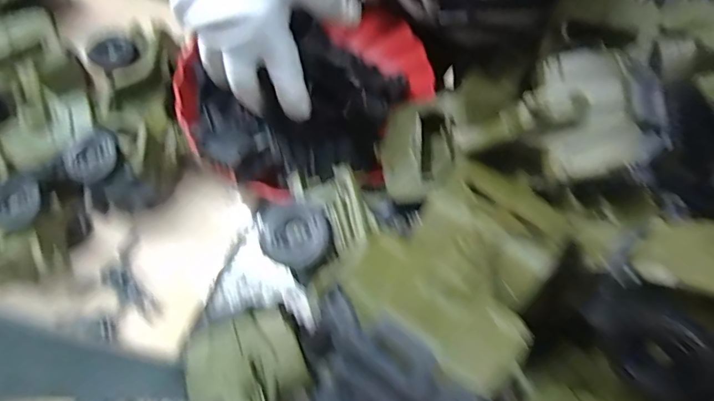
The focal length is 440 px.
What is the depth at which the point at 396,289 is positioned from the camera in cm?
18.7

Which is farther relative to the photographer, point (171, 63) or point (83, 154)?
point (171, 63)

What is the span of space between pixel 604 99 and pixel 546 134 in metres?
0.037

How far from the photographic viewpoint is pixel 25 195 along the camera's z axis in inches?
13.97

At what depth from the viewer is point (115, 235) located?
411 millimetres

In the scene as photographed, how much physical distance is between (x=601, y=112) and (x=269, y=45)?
210 mm

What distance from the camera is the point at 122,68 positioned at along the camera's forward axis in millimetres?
398

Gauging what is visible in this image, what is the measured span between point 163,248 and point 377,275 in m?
0.297

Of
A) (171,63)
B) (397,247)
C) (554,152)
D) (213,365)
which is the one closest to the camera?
(397,247)

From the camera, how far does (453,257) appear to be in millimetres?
196

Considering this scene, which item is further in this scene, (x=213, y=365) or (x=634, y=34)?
(x=634, y=34)

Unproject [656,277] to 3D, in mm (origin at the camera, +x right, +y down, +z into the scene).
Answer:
(131, 34, 195)

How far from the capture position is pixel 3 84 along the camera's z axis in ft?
1.348

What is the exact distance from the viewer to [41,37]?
0.431m

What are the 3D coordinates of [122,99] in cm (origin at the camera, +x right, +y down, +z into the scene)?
(-21.3, -9.1, 40.1)

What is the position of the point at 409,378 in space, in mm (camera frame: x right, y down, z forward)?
(20, 67, 166)

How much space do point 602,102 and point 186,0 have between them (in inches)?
10.38

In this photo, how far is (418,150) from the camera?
0.337 metres

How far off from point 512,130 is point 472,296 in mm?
136

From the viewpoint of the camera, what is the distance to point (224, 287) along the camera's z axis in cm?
40.1

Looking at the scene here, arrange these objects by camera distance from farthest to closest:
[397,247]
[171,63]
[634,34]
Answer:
[171,63] → [634,34] → [397,247]

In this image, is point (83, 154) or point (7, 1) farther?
point (7, 1)

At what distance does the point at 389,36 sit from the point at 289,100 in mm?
209
